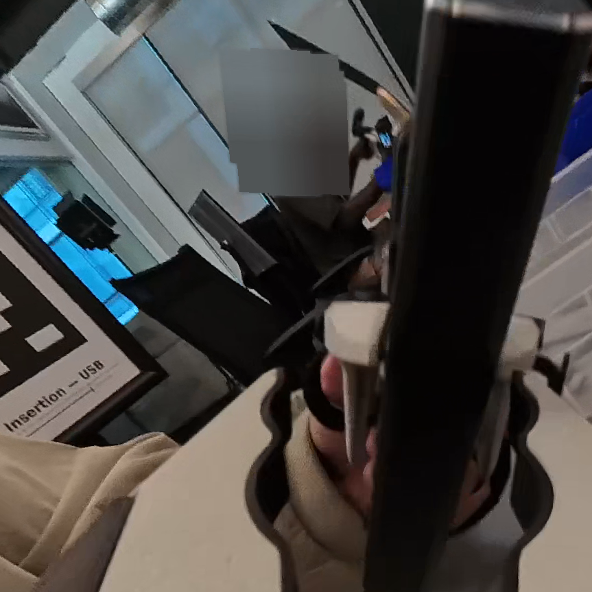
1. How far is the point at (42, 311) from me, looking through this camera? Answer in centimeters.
74.2 cm or so.
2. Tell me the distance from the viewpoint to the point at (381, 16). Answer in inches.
147.2 in or so.
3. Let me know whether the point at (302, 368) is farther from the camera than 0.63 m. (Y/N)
Y.
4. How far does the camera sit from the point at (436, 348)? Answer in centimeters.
Close to 10.8 cm.
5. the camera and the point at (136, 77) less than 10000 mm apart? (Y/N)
Y.
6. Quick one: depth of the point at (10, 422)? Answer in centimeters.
About 65.6 cm from the camera.
